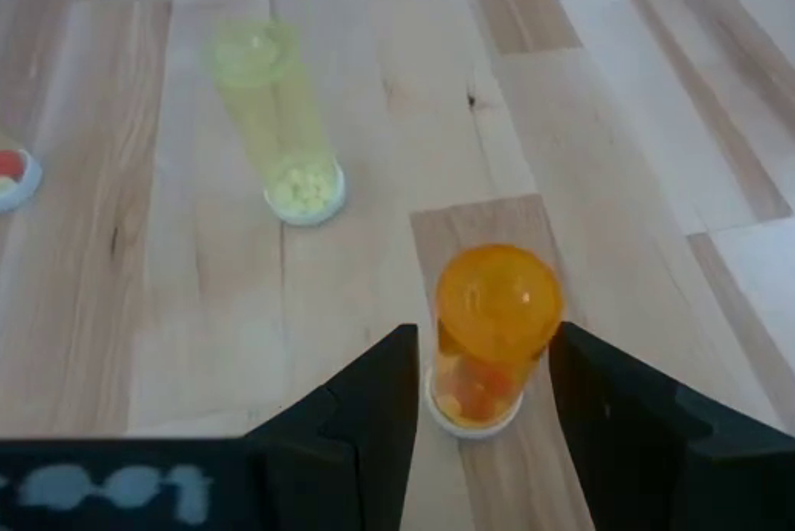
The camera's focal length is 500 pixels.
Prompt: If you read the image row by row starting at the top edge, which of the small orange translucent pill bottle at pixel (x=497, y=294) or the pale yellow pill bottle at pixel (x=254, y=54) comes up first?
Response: the pale yellow pill bottle

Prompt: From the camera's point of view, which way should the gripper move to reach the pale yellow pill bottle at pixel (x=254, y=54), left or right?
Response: left

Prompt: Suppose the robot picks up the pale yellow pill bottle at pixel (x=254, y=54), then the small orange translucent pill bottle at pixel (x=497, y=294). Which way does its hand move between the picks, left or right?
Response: right

